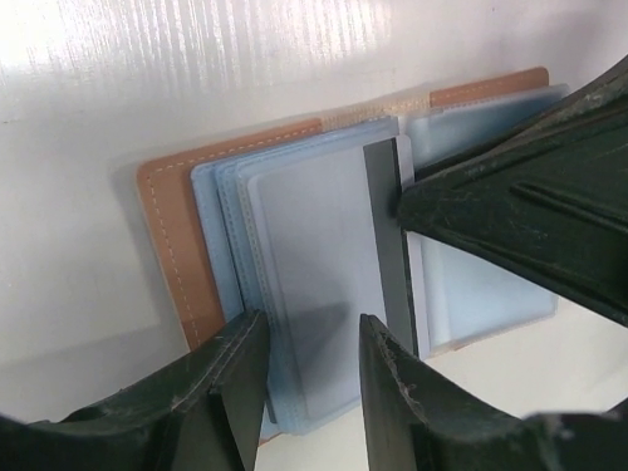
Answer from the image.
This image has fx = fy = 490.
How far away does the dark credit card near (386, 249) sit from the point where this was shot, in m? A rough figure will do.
0.17 m.
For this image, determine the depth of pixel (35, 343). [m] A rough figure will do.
0.13 m.
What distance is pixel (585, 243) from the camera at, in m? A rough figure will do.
0.14 m.
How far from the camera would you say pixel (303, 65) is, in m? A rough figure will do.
0.15 m.
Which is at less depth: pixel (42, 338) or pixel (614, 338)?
Pixel (42, 338).
